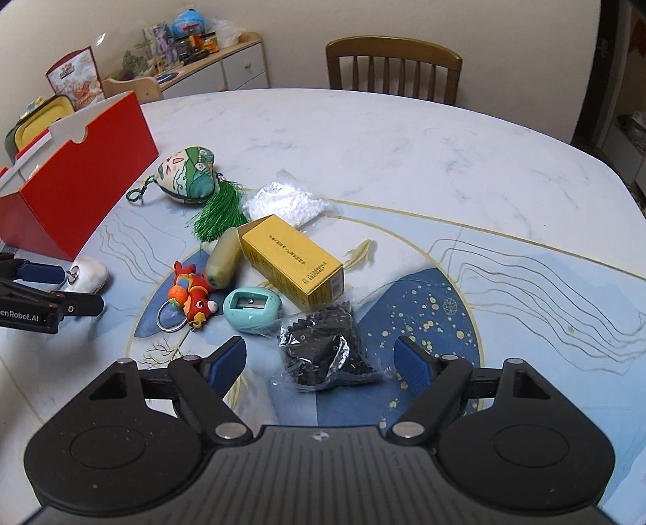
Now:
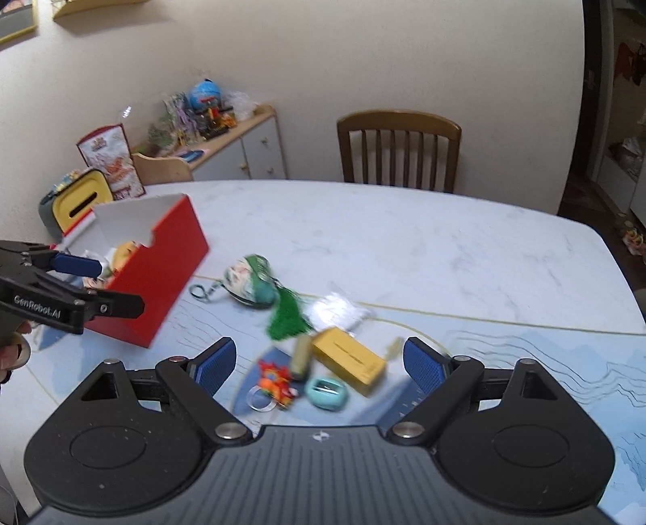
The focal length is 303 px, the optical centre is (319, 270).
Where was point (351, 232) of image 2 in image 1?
[321, 128]
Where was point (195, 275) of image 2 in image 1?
[137, 180]
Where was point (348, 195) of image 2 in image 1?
[322, 98]
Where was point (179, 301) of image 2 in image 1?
[114, 208]
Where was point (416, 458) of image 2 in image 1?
on the gripper
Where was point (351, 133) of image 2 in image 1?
[342, 59]
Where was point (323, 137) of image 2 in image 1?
[312, 65]
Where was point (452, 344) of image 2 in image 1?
[444, 256]
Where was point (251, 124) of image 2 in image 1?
[234, 49]
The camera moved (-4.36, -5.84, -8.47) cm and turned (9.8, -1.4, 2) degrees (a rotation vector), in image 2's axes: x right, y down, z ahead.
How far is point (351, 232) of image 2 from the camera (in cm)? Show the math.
Same point in image 1: (321, 128)
Lens distortion: too large to triangulate
Depth ≈ 47.2 cm
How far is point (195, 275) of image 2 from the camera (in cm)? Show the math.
Same point in image 1: (137, 180)
Lens distortion: too large to triangulate
Depth ≈ 44.0 cm
